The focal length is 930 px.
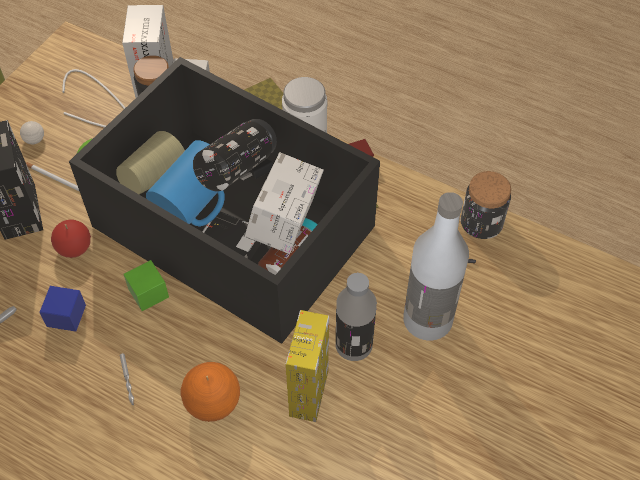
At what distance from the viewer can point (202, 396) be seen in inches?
50.01

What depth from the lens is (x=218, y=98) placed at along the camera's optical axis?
1.490 meters

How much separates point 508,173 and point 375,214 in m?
1.025

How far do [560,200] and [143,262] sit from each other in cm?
127.0

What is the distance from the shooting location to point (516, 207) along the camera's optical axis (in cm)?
235.6

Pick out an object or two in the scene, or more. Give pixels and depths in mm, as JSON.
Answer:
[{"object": "cup", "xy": [149, 162], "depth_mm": 1440}, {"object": "bottle", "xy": [437, 273], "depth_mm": 1243}]

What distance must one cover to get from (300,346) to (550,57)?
1.732 m

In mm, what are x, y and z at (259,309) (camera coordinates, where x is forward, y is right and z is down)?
(1348, -88, 101)

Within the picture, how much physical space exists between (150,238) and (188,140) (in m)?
0.273

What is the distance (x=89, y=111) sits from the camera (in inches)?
65.17

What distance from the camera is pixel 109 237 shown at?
4.923 feet

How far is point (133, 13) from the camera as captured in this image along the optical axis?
1567mm

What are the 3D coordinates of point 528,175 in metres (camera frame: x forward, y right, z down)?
(2.413, 0.542, -0.168)

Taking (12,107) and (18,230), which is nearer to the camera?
(18,230)

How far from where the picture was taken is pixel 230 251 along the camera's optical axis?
128.2cm

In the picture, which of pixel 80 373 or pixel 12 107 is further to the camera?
pixel 12 107

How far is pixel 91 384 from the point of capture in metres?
1.358

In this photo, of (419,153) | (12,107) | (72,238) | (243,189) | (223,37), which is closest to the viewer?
(72,238)
